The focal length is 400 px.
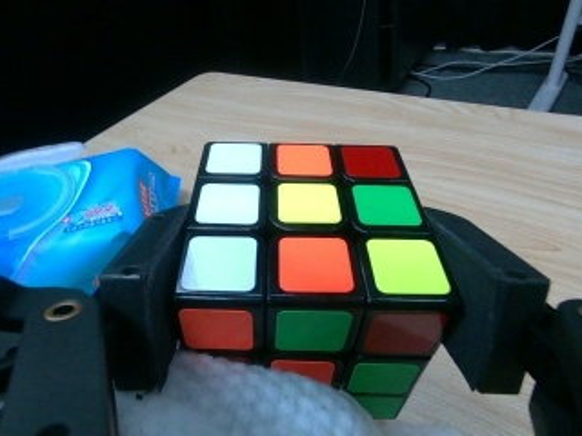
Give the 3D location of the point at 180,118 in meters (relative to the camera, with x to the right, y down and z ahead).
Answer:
(-0.145, -0.130, 0.510)

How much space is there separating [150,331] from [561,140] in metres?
0.403

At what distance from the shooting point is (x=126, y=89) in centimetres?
98.3

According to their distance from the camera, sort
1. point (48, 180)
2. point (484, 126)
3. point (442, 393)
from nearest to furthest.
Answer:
point (442, 393) < point (48, 180) < point (484, 126)

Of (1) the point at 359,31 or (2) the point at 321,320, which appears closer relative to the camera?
(2) the point at 321,320

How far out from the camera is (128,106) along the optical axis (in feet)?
3.285

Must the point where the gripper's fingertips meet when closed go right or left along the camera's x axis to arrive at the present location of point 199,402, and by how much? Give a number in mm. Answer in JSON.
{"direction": "left", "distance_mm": 22}

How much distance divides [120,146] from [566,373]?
49.7 cm

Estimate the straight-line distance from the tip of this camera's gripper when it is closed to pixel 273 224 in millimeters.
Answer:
24

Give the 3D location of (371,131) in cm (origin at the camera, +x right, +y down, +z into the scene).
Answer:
(8.3, -9.0, 41.9)

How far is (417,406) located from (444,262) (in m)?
0.152

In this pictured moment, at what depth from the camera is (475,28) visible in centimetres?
193.4

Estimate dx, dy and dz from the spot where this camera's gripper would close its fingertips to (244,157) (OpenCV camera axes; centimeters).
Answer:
(-1.4, -2.4, 0.0)

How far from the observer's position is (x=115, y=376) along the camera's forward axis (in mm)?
72

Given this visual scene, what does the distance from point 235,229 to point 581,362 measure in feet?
0.207

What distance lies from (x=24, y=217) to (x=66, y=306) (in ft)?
0.816

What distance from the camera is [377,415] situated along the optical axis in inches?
4.10

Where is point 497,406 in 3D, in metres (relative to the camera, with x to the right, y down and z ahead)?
(0.102, 0.093, 0.202)

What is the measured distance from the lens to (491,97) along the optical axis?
1660mm

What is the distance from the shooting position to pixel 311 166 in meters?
0.110

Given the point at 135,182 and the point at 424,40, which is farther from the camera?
the point at 424,40

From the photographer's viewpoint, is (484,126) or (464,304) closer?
(464,304)

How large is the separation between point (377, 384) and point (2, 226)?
0.276 meters

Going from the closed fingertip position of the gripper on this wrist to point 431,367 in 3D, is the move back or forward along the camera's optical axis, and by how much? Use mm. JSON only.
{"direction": "forward", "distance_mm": 108}

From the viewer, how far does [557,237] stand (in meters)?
0.279

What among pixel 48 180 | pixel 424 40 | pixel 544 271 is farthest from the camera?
pixel 424 40

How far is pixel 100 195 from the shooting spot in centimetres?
27.6
